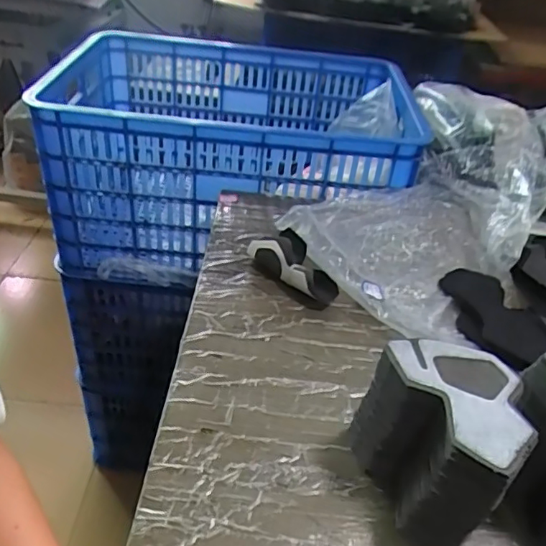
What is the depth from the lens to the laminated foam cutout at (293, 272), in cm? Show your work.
Opposite edges: (260, 239), (328, 306)
Physical size parallel to the image plane ~ 11.5 cm
Apparent size = sqrt((328 - 260)**2 + (306 - 239)**2) = 95 px
Focal length ~ 540 px
Depth = focal length * physical size / apparent size = 540 * 11.5 / 95 = 65.4 cm
